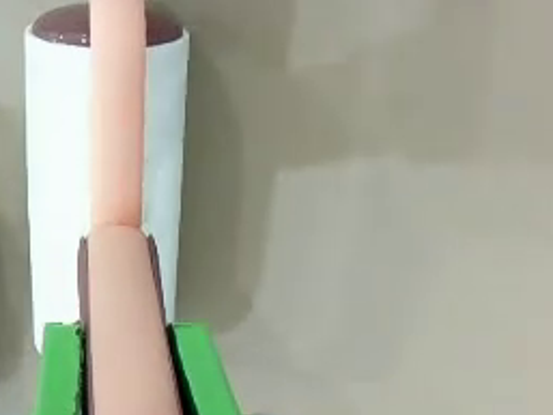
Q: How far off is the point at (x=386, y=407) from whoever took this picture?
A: around 24.2 centimeters
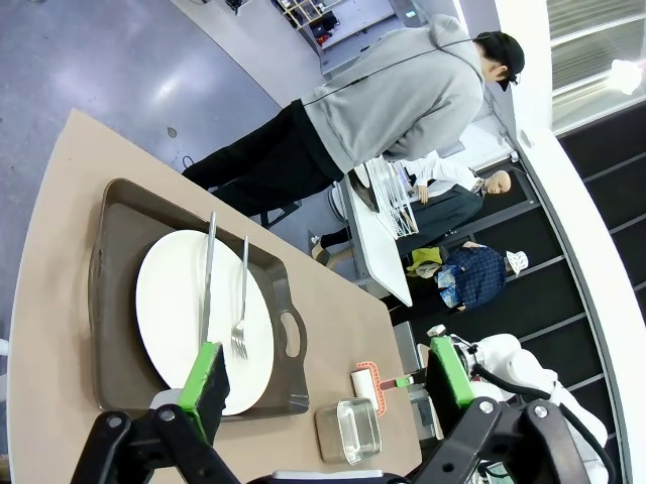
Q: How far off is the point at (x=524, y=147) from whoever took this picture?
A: around 422.5 centimeters
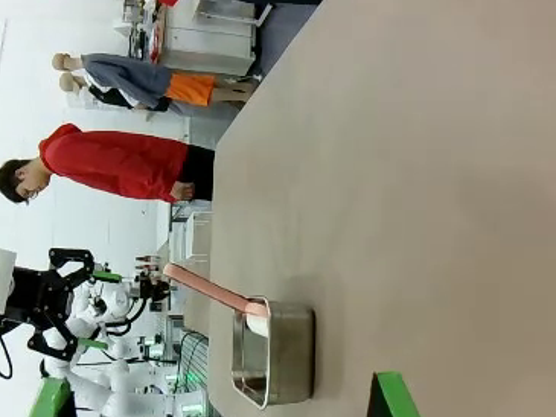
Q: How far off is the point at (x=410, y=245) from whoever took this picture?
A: around 42.6 centimeters
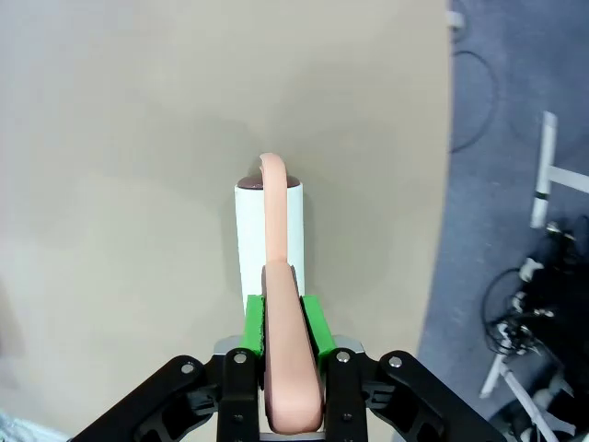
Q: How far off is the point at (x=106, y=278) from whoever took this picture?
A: around 26.0 centimeters
